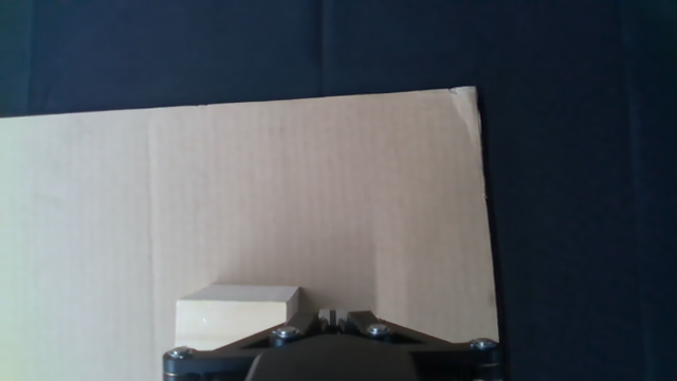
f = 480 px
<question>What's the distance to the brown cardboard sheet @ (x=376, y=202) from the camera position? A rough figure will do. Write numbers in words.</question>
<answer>thirty-two centimetres</answer>
